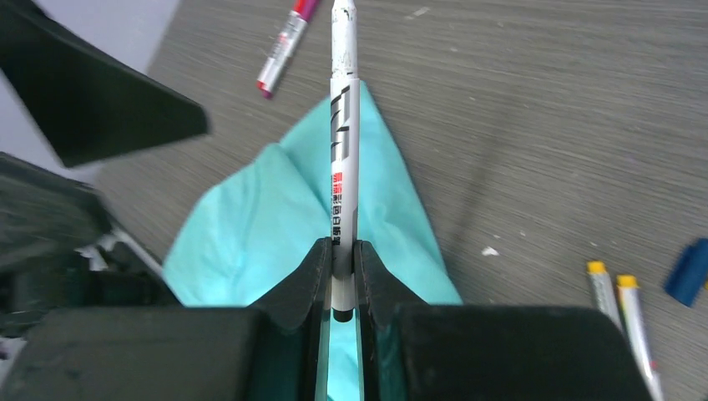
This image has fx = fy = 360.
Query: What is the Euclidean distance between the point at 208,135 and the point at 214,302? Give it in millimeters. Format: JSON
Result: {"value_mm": 216}
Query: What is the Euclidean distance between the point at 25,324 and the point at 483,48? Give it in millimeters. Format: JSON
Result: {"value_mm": 474}
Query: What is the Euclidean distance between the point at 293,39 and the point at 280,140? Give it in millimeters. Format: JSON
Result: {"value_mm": 121}
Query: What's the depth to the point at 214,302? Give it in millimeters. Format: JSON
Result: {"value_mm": 377}
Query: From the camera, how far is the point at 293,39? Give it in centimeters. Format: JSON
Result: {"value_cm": 41.7}
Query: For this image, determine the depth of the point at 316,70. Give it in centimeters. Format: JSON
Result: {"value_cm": 40.2}
